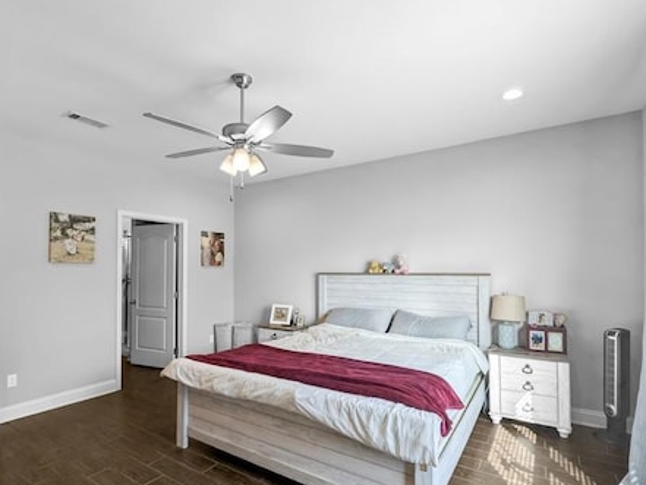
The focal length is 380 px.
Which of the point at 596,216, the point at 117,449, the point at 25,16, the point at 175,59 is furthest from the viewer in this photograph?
the point at 596,216

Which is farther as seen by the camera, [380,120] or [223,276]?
[223,276]

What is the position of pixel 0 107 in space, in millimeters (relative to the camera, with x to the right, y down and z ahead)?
(-2633, -1101, 3061)

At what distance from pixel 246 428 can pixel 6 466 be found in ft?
5.78

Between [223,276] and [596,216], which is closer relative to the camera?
[596,216]

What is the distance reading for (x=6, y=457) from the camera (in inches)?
112

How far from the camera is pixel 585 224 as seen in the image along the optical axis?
11.7 feet

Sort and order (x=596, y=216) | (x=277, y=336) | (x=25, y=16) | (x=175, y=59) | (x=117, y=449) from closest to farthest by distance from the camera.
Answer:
1. (x=25, y=16)
2. (x=175, y=59)
3. (x=117, y=449)
4. (x=596, y=216)
5. (x=277, y=336)

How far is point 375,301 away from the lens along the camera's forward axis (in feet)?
15.1

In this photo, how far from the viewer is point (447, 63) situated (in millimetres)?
2487

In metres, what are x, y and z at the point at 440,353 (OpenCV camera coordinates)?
(1.02, 0.97, 3.38)

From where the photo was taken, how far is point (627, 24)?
83.1 inches

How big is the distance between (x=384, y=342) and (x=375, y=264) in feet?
3.64

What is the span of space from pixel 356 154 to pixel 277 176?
1460mm

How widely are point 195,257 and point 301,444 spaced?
11.6 ft

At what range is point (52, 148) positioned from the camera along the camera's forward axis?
386cm

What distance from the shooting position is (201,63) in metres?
2.42

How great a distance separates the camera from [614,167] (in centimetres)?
347

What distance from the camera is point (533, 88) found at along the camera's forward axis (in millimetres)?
2876

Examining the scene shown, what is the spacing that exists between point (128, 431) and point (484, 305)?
3.53m

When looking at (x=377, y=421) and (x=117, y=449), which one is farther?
(x=117, y=449)

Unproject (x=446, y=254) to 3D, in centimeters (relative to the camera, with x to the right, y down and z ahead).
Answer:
(136, 13, 426)

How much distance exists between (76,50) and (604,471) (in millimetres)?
4435
